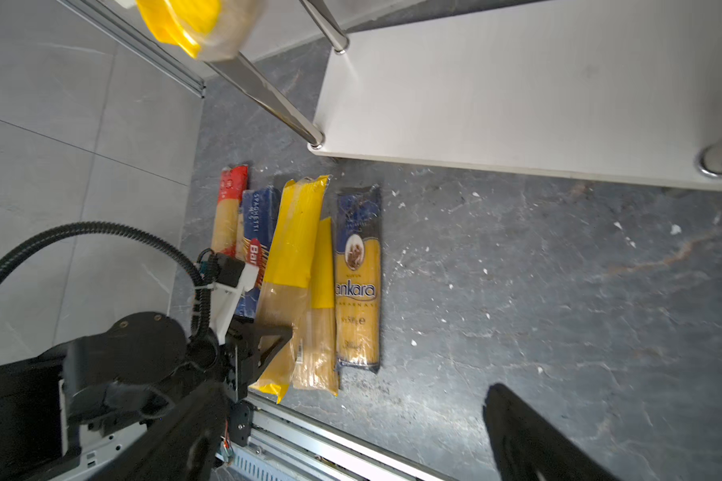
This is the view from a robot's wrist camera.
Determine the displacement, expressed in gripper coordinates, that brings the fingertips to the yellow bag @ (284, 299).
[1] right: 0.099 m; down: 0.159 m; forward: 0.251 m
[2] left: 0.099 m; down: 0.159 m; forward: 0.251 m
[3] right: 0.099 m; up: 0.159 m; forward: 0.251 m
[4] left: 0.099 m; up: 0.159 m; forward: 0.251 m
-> 2
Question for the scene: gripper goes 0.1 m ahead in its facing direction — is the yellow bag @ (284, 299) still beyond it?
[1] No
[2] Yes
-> 2
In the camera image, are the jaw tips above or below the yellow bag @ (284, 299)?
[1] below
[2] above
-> 1
